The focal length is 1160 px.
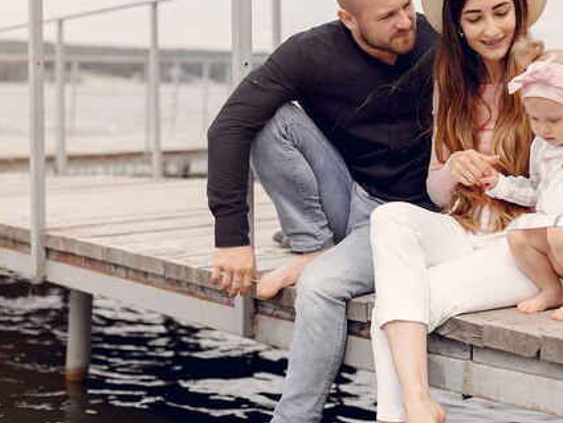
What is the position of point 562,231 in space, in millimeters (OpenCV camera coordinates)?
(536, 38, 2195)

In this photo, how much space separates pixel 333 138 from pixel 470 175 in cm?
48

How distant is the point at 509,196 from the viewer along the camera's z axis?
2.49 metres

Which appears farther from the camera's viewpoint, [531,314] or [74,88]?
[74,88]

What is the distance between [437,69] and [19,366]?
9.34 feet

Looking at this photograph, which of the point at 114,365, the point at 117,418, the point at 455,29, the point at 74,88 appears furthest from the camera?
the point at 74,88

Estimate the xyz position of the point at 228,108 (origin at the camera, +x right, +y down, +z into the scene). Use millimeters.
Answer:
(-122, -238, 2663)

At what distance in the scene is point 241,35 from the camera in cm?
278

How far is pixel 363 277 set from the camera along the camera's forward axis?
255cm

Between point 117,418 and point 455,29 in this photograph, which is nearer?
point 455,29

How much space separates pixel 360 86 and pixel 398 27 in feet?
0.56

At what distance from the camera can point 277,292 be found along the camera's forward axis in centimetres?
278

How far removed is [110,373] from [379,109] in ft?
7.98

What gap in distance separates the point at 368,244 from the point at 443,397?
1.82 meters

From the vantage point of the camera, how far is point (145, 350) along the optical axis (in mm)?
5208

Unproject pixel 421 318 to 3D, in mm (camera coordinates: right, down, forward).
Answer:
(276, 211, 2270)

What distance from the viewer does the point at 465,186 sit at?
259 centimetres

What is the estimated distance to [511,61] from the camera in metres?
2.50

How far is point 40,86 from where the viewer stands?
12.3 ft

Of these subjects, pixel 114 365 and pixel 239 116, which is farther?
pixel 114 365

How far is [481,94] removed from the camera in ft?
8.60

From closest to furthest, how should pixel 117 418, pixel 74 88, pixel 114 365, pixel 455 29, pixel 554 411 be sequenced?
pixel 554 411 → pixel 455 29 → pixel 117 418 → pixel 114 365 → pixel 74 88

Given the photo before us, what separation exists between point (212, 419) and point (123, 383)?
0.66 meters
